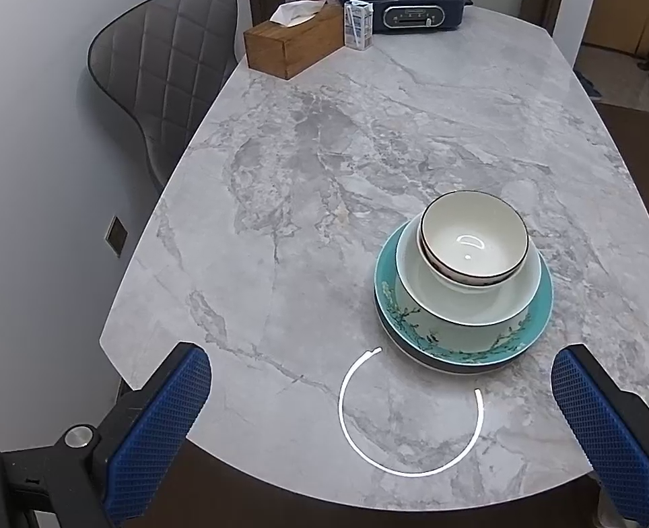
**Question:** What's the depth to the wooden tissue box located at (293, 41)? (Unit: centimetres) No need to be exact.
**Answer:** 74

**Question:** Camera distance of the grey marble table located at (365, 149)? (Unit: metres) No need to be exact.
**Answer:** 0.65

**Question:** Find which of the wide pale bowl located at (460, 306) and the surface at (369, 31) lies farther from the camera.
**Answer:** surface at (369, 31)

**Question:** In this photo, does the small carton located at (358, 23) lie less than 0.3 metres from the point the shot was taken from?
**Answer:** no

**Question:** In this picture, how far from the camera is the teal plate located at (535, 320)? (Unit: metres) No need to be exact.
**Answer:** 0.42

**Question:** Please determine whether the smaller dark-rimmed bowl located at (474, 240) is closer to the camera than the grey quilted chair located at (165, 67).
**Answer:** yes

